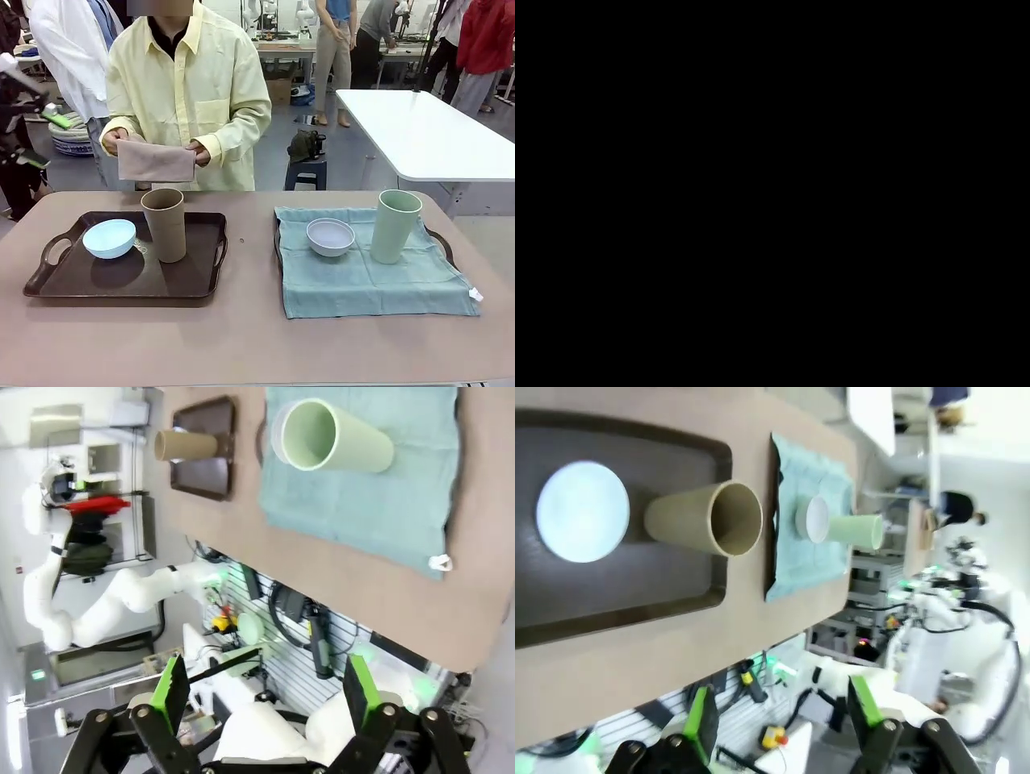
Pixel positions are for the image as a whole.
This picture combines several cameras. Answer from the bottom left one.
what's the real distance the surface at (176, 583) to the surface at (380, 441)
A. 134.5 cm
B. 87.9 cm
B
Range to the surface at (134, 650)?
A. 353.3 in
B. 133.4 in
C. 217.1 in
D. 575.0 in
C
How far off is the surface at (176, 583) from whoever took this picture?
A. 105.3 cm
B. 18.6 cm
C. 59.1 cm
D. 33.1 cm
A
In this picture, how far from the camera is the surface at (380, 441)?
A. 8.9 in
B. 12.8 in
B
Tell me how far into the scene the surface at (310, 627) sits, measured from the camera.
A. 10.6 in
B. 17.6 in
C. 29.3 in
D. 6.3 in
C
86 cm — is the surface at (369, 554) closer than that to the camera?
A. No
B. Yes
B
